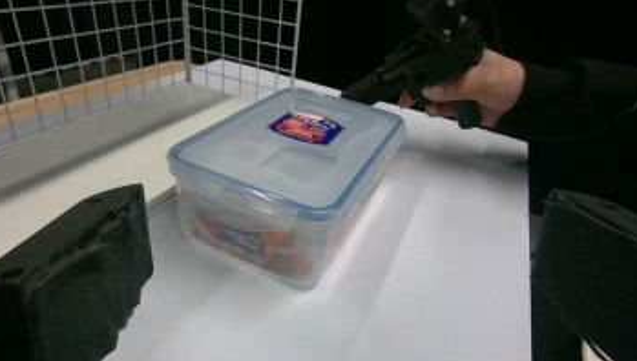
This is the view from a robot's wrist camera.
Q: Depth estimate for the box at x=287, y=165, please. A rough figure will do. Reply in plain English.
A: From the viewpoint of this photo, the box at x=287, y=165 is 27 centimeters away.
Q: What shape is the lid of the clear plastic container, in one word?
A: Rectangular
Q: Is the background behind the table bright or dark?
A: The background behind the table is dark.
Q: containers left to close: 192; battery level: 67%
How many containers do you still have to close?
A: 192 containers
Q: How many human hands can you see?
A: You can see one human hand.
